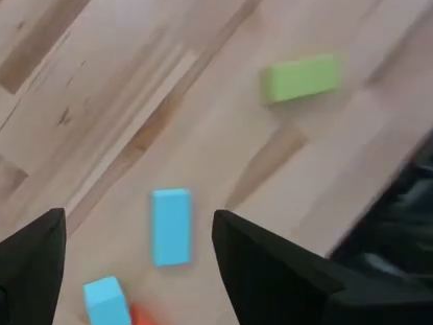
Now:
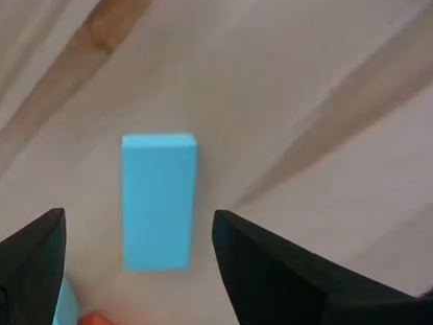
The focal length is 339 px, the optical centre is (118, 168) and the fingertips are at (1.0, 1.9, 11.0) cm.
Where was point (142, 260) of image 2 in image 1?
[167, 258]
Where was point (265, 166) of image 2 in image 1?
[222, 202]
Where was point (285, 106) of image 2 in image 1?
[228, 171]
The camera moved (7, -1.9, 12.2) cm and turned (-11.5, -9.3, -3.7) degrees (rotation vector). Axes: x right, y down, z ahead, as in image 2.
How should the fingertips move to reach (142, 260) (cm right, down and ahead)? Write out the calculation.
Same point in image 1: (167, 258)
Lens distortion: small
Corrected for the turn = (167, 258) rotated by (11.5, 9.3, 3.7) degrees = (219, 194)
Disparity in x = 219 - 142 = 77 px
Pixels from centre = 219 - 118 = 101 px
Depth = (focal length * move right - pixels from centre * move ahead) / disparity = (339 * 7 - 101 * 12.2) / 77 = (2373 - 1232.2) / 77 = 1140.8 / 77 = 14.8 cm
Right of the camera = (x - centre x) * depth / focal length = (142 - 118) * 14.8 / 339 = 1.0 cm
Down from the camera = (y - centre y) * depth / focal length = (260 - 168) * 14.8 / 339 = 4.0 cm
Offset = (right, down, depth) - fingertips = (1.0, 4.0, 14.8) - (1.0, 1.9, 11.0) = (0.0, 2.1, 3.8) cm
Would the fingertips close on that exact spot? no
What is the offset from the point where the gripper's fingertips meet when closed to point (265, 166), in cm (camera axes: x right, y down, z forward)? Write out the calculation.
Same point in image 1: (222, 202)
Lens distortion: small
Corrected for the turn = (222, 202) rotated by (11.5, 9.3, 3.7) degrees = (285, 143)
Disparity in y = 143 - 166 = -23 px
Pixels from centre = 143 - 168 = -25 px
Depth = (focal length * move down - pixels from centre * move ahead) / disparity = (339 * (-1.9) - (-25) * 12.2) / (-23) = (-644.1 - (-305)) / (-23) = -339.1 / (-23) = 14.7 cm
Right of the camera = (x - centre x) * depth / focal length = (265 - 118) * 14.7 / 339 = 6.4 cm
Down from the camera = (y - centre y) * depth / focal length = (166 - 168) * 14.7 / 339 = -0.1 cm
Offset = (right, down, depth) - fingertips = (6.4, -0.1, 14.7) - (1.0, 1.9, 11.0) = (5.4, -2.0, 3.7) cm
Would the fingertips close on that exact spot? no
